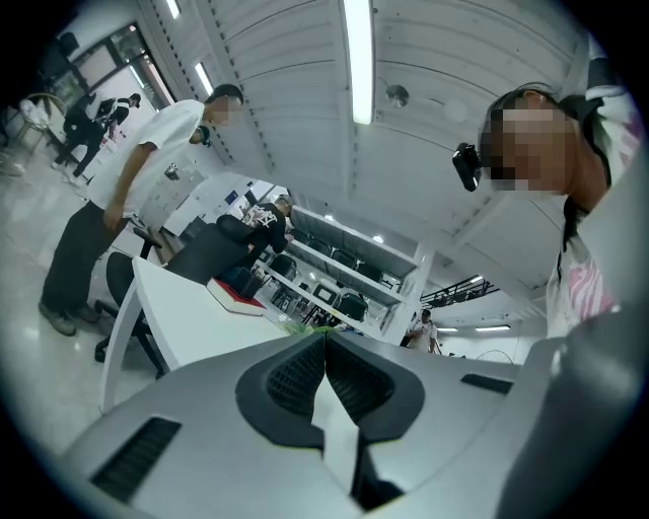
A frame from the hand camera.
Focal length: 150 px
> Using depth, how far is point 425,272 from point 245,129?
4.42 m
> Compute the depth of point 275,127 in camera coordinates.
2.32 m
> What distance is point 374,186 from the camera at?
2.46 m
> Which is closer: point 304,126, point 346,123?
point 346,123
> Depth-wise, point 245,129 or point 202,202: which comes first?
point 245,129
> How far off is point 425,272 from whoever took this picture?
2.14 m
